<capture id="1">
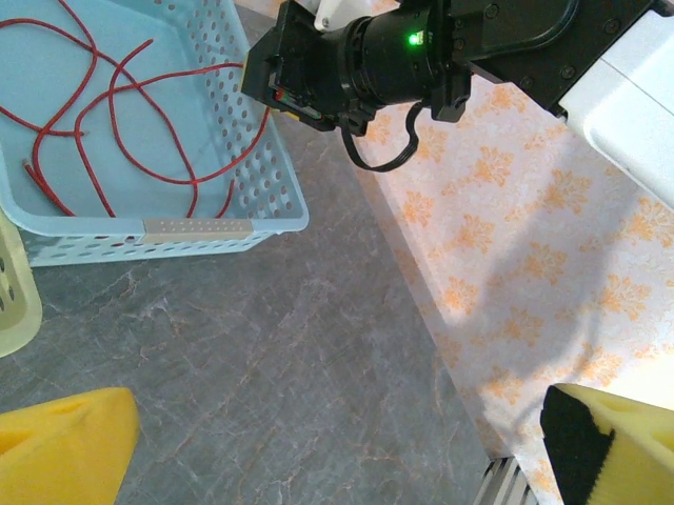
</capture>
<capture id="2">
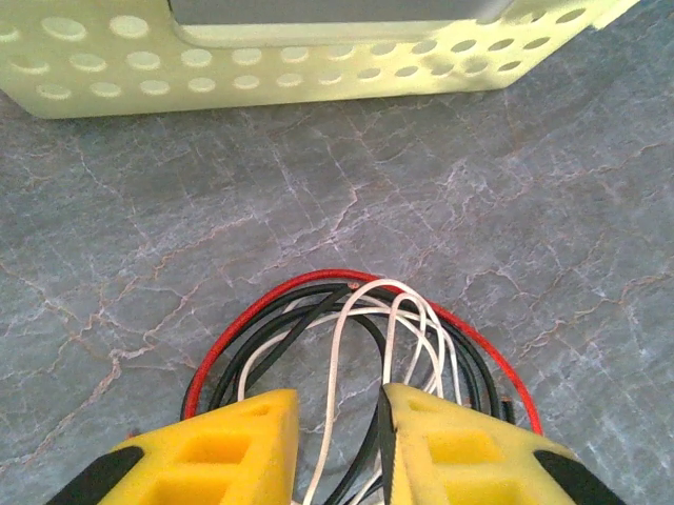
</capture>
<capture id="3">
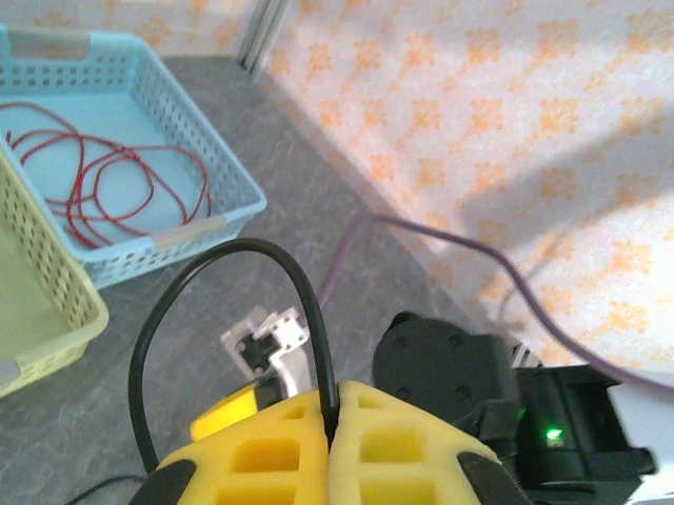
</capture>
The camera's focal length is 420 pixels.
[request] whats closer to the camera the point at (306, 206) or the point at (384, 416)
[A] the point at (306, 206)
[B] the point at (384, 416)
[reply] B
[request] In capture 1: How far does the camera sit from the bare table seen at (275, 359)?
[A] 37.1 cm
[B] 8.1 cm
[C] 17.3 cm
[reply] A
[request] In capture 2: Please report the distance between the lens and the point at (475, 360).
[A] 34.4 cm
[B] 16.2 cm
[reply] B
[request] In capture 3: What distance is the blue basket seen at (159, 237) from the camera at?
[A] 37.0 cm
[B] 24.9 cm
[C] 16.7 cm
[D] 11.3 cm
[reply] A
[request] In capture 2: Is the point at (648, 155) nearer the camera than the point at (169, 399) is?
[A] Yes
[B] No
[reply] B
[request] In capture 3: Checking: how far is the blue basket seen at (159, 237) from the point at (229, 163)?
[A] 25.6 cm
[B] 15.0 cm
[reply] B
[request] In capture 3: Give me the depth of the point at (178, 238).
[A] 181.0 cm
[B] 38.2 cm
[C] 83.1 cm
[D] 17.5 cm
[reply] B
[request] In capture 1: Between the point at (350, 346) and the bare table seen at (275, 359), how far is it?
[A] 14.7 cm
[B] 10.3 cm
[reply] B
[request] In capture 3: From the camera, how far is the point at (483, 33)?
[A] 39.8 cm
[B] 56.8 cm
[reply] B
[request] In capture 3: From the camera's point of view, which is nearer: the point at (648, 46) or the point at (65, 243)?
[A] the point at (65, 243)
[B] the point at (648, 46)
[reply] A
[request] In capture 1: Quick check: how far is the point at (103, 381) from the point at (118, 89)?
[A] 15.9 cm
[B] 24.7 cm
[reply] B
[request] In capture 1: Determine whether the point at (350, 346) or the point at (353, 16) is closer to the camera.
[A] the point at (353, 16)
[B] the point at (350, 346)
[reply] A
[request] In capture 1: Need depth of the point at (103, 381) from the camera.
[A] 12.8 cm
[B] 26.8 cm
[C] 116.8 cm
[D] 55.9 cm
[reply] B
